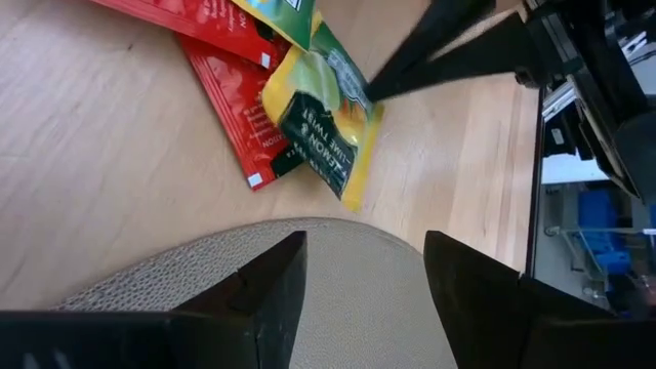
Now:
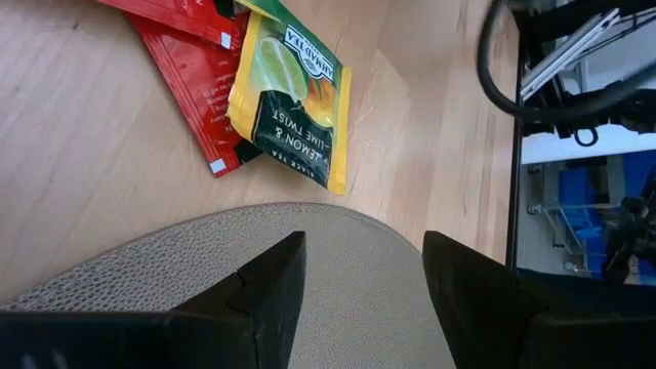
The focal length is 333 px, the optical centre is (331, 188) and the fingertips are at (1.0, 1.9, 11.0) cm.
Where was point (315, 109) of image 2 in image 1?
[343, 123]
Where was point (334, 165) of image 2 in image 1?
[354, 182]
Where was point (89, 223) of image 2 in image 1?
[132, 232]
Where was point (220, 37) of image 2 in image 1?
[261, 57]
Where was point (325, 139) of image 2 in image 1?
[348, 154]
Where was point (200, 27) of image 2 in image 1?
[242, 47]
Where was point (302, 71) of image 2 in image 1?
[339, 87]
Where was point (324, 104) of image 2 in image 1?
[353, 123]
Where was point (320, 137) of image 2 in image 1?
[343, 150]
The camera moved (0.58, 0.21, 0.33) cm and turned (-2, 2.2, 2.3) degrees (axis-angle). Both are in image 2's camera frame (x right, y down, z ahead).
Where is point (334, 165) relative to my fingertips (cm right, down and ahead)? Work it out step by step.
Same point in image 1: (354, 182)
Lens distortion: small
With the camera's turn undone = (354, 182) rotated by (2, -2.2, -2.3) degrees = (341, 170)
Disparity in x = 341 - 334 = 7 px, too small to triangulate
Depth by eye: about 16.0 cm
Right of the camera = (x - centre x) * depth / focal length = (334 - 331) * 16.0 / 333 = 0.1 cm
Down from the camera = (y - centre y) * depth / focal length = (165 - 188) * 16.0 / 333 = -1.1 cm
Offset = (right, down, depth) - fingertips = (0.1, -1.1, 16.0) - (1.0, 1.9, 11.0) = (-0.9, -3.0, 5.0) cm
Between the fingers? no
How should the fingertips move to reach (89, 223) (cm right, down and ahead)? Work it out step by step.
Same point in image 1: (132, 232)
Lens distortion: small
With the camera's turn undone = (132, 232) rotated by (2, -2.2, -2.3) degrees = (117, 229)
Disparity in x = 117 - 89 = 28 px
Pixels from centre = 117 - 331 = -214 px
Depth = (focal length * move right - pixels from centre * move ahead) / disparity = (333 * 0.58 - (-214) * 0.33) / 28 = (193.14 - (-70.62)) / 28 = 263.76 / 28 = 9.4 cm
Right of the camera = (x - centre x) * depth / focal length = (89 - 331) * 9.4 / 333 = -6.8 cm
Down from the camera = (y - centre y) * depth / focal length = (223 - 188) * 9.4 / 333 = 1.0 cm
Offset = (right, down, depth) - fingertips = (-6.8, 1.0, 9.4) - (1.0, 1.9, 11.0) = (-7.8, -0.9, -1.6) cm
Between the fingers? no
